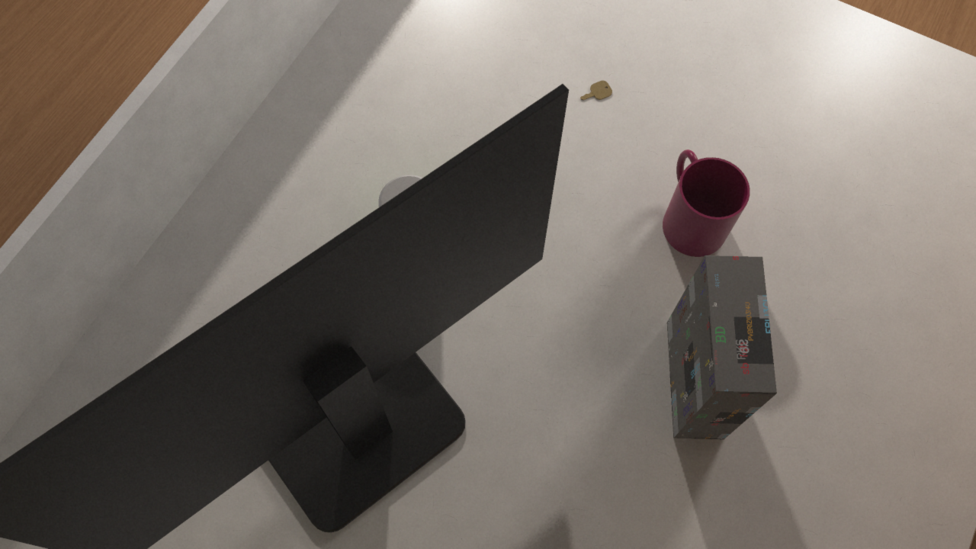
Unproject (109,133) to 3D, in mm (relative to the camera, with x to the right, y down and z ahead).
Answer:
(-431, -160, 1013)

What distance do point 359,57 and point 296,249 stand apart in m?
0.317

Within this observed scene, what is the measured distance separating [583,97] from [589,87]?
0.074 feet

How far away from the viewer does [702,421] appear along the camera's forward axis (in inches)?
39.68

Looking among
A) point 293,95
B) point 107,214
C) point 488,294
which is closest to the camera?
point 488,294

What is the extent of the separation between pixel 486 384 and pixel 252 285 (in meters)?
0.333

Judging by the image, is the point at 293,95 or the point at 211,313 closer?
the point at 211,313

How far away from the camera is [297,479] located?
1.057 metres

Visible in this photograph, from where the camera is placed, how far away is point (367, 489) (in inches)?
41.47

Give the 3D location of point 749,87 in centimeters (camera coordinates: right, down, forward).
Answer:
(38.0, -27.2, 129.2)

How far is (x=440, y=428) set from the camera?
1082mm

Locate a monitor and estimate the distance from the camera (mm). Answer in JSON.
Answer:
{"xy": [295, 350], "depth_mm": 764}

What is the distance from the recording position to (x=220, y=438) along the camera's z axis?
80.7 centimetres

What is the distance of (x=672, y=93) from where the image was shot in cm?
128.7

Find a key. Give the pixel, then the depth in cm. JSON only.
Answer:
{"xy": [598, 91], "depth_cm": 128.4}

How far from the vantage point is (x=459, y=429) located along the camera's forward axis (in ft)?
3.550

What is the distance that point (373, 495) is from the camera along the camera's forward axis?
1.051 metres

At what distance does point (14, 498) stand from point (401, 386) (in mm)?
522

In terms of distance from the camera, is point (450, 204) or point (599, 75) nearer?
point (450, 204)
